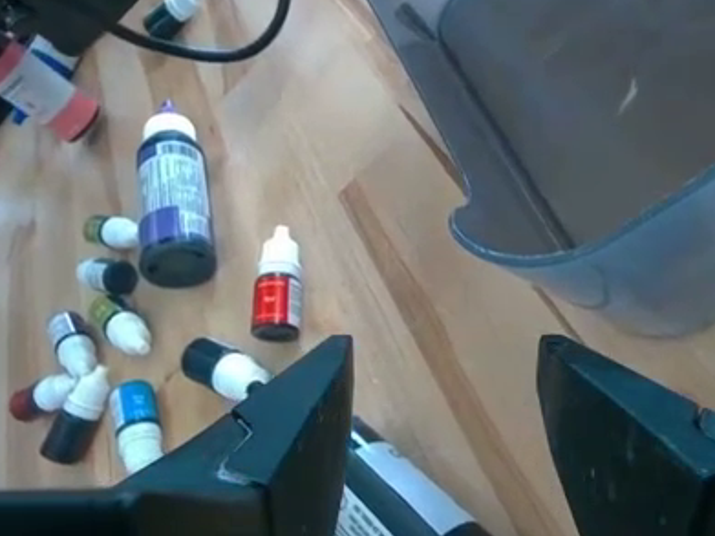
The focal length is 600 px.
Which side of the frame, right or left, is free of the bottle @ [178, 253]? Right.
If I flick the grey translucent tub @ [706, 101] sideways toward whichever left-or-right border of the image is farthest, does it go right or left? Left.
